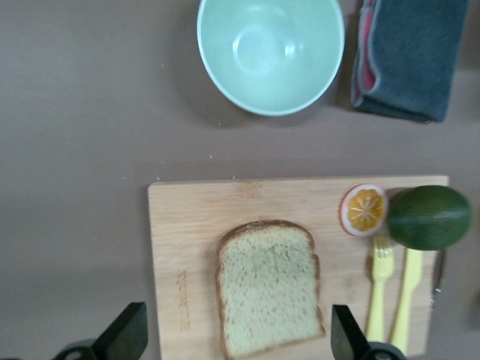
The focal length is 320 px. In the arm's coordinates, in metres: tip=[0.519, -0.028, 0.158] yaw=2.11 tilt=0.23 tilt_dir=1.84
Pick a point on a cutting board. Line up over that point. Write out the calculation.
Cutting board: pixel (192, 214)
Where the gripper would land: (215, 230)
Gap right in the image ≈ -0.021 m
Gap up in the image ≈ 0.017 m
Image right, in the arm's axes = (cos(yaw), sin(yaw)) = (cos(2.11), sin(2.11)) = (-0.513, 0.858)
Image up, in the arm's axes = (-sin(yaw), cos(yaw)) = (-0.858, -0.513)
Move = gap right × image right + gap up × image up = -0.021 × (-0.513, 0.858) + 0.017 × (-0.858, -0.513) = (-0.004, -0.027) m
New position = tip + move = (0.519, -0.028) + (-0.004, -0.027) = (0.515, -0.055) m
Length of the move = √((-0.004)² + (-0.027)²) = 0.027 m
Lined up before moving (within 0.02 m)? 0.027 ≥ 0.02, so no
